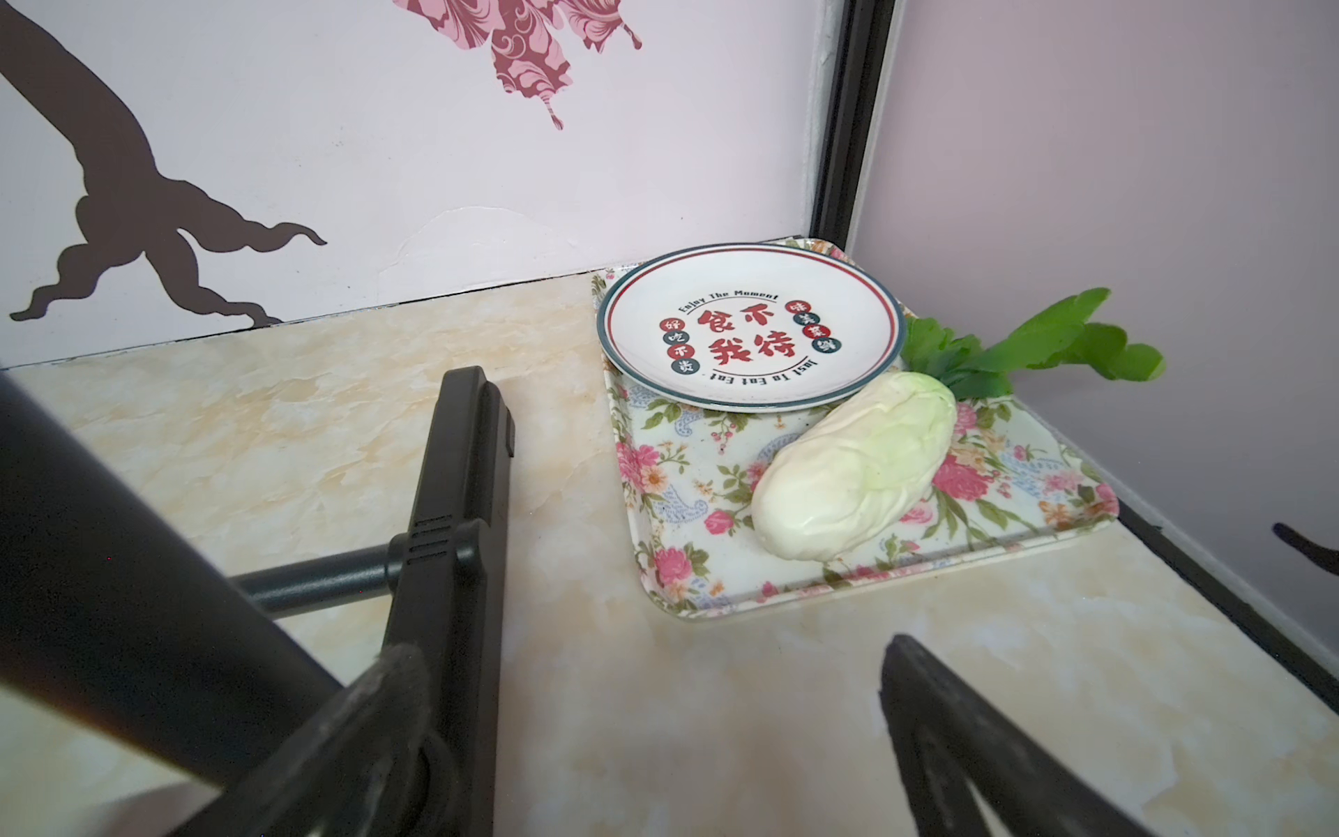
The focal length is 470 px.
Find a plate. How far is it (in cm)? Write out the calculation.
Location: (736, 326)
Edge pixels: (598, 328), (904, 328)
Size in pixels = 904 − 598 = 306 px
Real size ≈ 21.3 cm
Depth = focal length × real size ÷ size in pixels = 470 × 21.3 ÷ 306 = 32.7 cm
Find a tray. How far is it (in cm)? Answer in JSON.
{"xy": [1015, 495], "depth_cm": 24.3}
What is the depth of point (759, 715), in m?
0.178
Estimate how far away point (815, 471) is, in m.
0.211
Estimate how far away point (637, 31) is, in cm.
40.7
